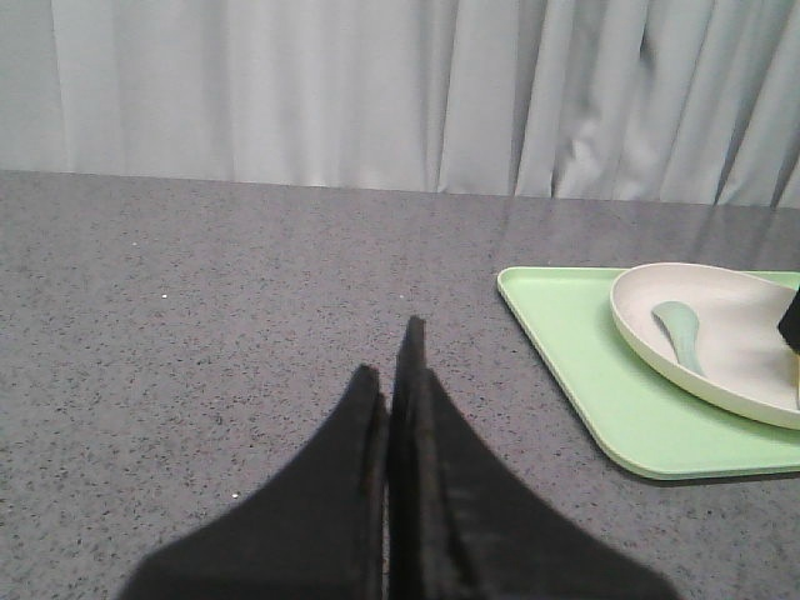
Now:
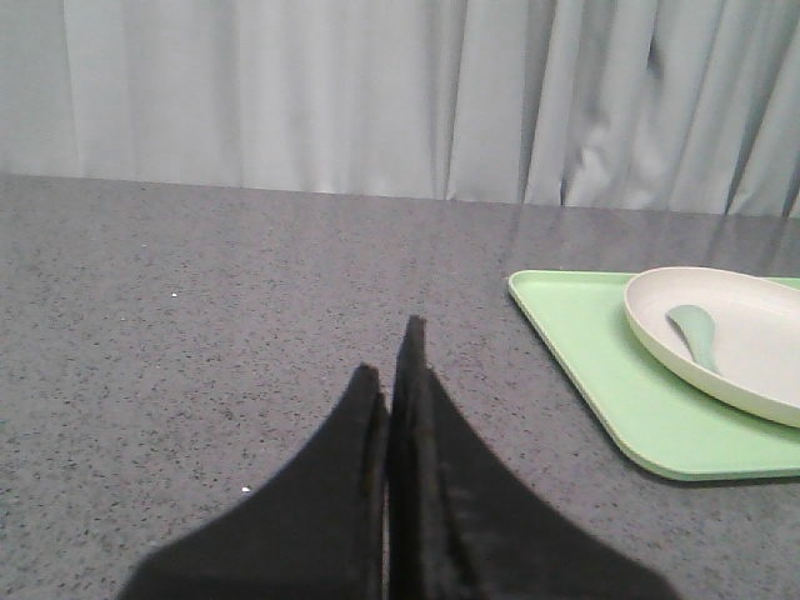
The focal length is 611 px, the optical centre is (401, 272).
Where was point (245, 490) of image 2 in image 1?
[235, 496]
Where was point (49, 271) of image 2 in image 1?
[40, 273]
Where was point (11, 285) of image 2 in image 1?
[2, 288]
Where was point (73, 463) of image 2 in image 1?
[65, 471]
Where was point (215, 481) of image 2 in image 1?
[205, 488]
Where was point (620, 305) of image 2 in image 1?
[606, 303]
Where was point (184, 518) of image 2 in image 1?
[174, 525]
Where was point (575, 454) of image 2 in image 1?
[557, 454]
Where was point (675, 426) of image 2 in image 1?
[656, 426]
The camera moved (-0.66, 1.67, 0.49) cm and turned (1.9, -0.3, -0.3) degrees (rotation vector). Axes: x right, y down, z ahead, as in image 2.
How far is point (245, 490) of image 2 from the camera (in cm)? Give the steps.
Same point in image 1: (235, 496)
Lens distortion: small
Without the rotation = (235, 496) rotated by (-1.9, 0.3, 0.3) degrees = (235, 518)
Parallax in y = 518 - 490 = 28 px
Pixels from centre = 518 - 272 = 246 px
Depth = (focal length * move down - pixels from centre * move ahead) / parallax = (611 * 1.67 - 246 * 0.49) / 28 = (1020.37 - 120.54) / 28 = 899.83 / 28 = 32.1 cm
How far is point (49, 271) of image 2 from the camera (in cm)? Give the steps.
Same point in image 1: (40, 273)
Lens distortion: small
Without the rotation = (40, 273) rotated by (-1.9, 0.3, 0.3) degrees = (44, 291)
Parallax in y = 291 - 271 = 20 px
Pixels from centre = 291 - 272 = 19 px
Depth = (focal length * move down - pixels from centre * move ahead) / parallax = (611 * 1.67 - 19 * 0.49) / 20 = (1020.37 - 9.31) / 20 = 1011.06 / 20 = 50.6 cm
